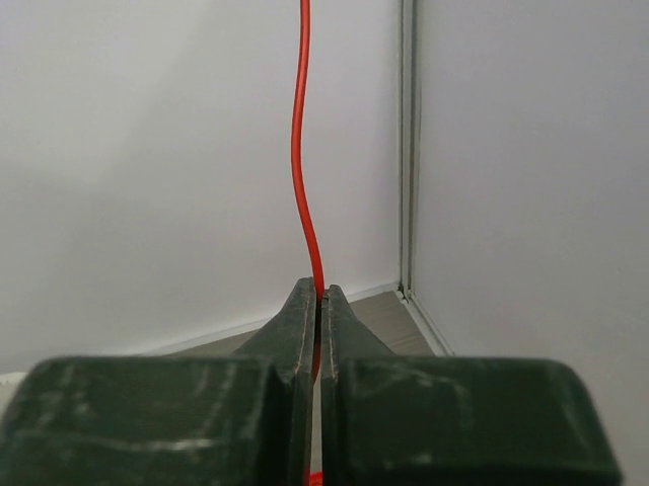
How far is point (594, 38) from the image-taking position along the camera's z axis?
34.5cm

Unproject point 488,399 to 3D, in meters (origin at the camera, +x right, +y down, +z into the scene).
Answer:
(0.013, 0.013, 0.032)

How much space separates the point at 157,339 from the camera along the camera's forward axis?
2.862 feet

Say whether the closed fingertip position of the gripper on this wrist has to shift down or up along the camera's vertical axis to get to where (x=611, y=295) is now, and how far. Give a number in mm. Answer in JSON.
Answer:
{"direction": "down", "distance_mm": 35}

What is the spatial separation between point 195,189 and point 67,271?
287 millimetres

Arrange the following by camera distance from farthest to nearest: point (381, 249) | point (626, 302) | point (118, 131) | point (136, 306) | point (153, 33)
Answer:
point (381, 249), point (136, 306), point (118, 131), point (153, 33), point (626, 302)

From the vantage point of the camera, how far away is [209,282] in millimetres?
826

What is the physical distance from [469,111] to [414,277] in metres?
0.451

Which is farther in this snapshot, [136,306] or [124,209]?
[136,306]

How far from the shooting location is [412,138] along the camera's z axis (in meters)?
0.736

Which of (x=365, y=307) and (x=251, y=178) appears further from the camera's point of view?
(x=365, y=307)

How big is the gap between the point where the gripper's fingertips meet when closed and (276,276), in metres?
0.726

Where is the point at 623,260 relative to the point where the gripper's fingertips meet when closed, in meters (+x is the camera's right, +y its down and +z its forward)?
(0.284, -0.001, 0.222)

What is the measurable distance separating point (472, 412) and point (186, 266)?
2.664 feet

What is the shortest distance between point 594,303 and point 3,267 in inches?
35.21

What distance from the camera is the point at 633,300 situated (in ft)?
1.218

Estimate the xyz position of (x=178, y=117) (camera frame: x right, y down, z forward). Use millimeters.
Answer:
(-236, -200, 634)

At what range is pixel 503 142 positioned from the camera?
49.8 centimetres

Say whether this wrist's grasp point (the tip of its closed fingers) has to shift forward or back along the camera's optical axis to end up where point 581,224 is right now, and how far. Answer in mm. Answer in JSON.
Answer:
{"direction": "forward", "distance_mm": 260}

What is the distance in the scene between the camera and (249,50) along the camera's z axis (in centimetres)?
60.6

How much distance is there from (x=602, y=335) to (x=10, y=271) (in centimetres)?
90.0

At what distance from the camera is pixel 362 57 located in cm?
65.8

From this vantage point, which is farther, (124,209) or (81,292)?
(81,292)

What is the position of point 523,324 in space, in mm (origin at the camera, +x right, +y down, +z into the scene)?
(274, 114, 546)

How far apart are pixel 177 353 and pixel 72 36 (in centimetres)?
61.6

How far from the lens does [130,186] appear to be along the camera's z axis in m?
0.674

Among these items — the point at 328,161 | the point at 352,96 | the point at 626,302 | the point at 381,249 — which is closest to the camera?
the point at 626,302
